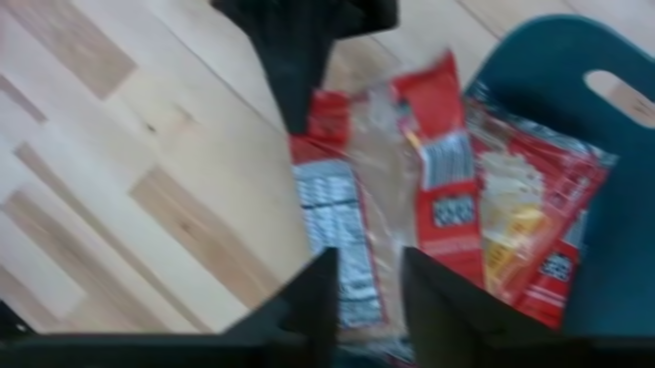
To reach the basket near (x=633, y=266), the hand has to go right.
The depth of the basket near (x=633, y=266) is 26.7 centimetres.
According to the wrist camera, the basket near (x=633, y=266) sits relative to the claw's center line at 8.4 centimetres down.
